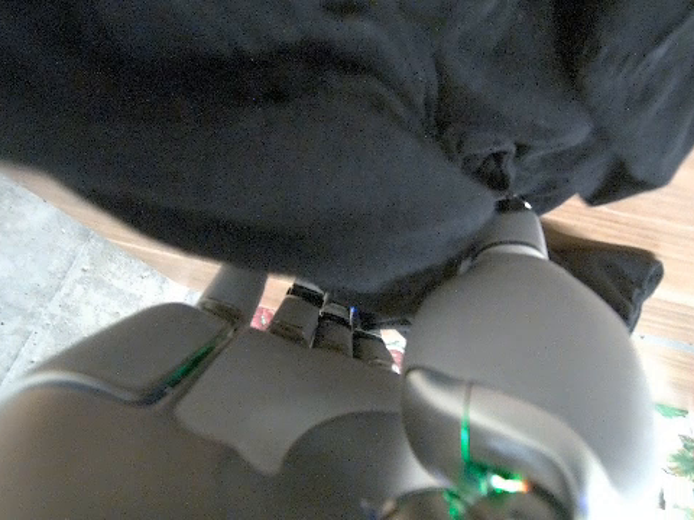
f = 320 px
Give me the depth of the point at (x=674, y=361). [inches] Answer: roughly 7.9 inches
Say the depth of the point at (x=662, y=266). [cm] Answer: roughly 12.2 centimetres
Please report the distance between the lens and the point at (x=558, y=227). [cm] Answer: roughly 12.1 centimetres
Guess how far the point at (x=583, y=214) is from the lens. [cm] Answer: roughly 11.2 centimetres
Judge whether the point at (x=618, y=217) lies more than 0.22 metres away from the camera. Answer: no
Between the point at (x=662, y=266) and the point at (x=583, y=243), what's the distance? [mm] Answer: roughly 37 millimetres
